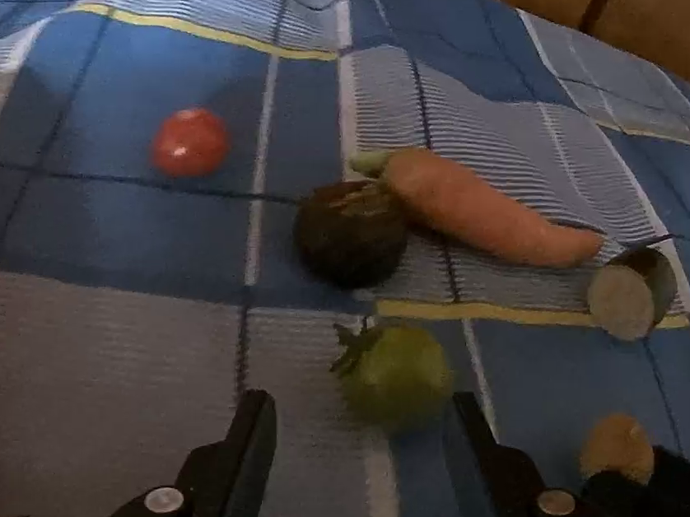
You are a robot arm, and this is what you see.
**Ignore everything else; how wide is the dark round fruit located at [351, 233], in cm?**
Approx. 4.1 cm.

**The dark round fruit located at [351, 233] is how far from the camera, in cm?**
Approx. 16.9 cm.

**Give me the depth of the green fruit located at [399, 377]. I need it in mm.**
Approx. 134 mm.

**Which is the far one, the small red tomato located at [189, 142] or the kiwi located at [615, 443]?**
The small red tomato.

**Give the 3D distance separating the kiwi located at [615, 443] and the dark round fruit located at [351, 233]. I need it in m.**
Approx. 0.110 m.

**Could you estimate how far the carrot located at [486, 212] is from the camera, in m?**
Approx. 0.192 m.

